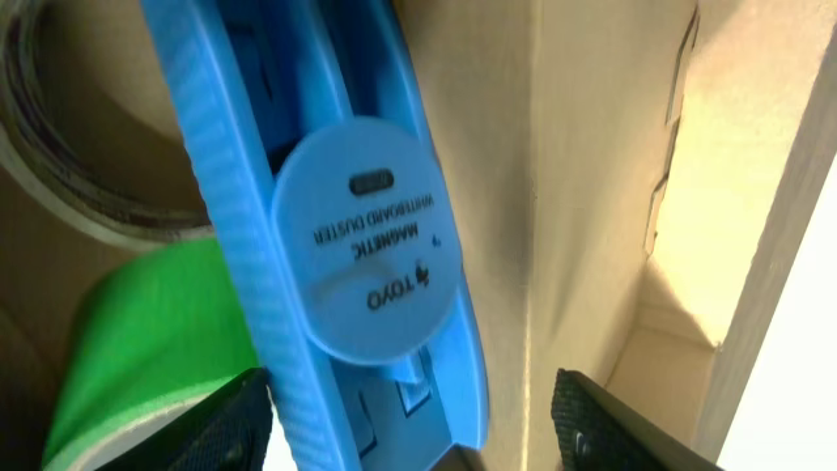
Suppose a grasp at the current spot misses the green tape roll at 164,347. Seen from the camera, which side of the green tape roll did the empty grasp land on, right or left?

Right.

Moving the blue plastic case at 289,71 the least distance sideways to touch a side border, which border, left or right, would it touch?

Left.

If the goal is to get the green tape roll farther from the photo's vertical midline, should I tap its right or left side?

Right.

